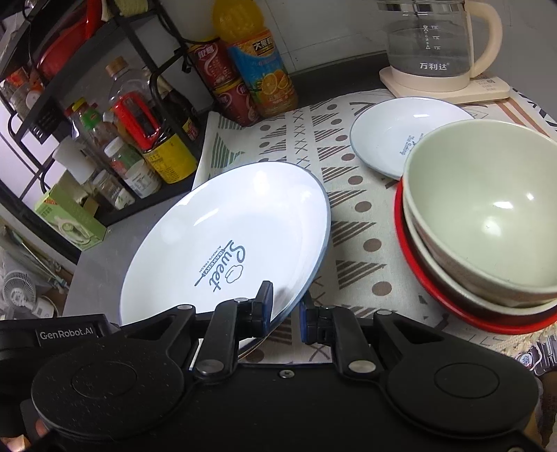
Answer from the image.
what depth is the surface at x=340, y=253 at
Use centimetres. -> 24.0 cm
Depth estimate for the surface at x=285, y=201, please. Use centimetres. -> 19.3 cm
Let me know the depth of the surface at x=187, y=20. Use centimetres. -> 33.4 cm
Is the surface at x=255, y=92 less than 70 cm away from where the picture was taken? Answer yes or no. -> yes
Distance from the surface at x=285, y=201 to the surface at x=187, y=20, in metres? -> 0.428 m
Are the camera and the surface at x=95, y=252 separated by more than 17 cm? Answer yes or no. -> yes
